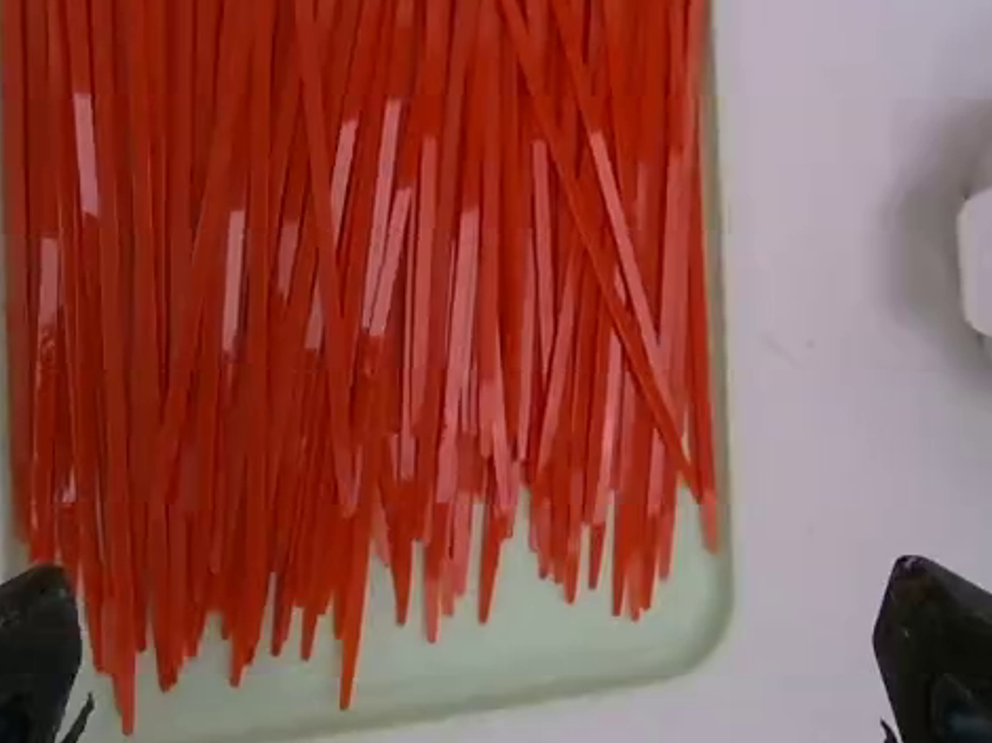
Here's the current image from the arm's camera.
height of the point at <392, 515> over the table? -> about 0.0 inches
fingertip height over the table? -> about 8.3 inches
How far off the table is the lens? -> about 11.9 inches
